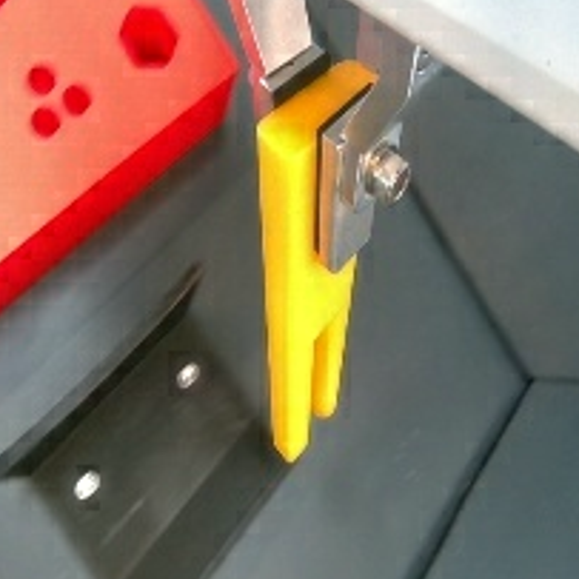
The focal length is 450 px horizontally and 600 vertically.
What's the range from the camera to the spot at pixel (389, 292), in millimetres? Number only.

366

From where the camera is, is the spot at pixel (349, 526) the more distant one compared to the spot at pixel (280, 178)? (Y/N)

Y

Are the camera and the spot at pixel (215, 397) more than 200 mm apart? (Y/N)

Y

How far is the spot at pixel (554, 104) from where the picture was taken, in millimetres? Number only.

67

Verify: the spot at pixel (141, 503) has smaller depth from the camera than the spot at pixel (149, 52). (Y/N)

Y

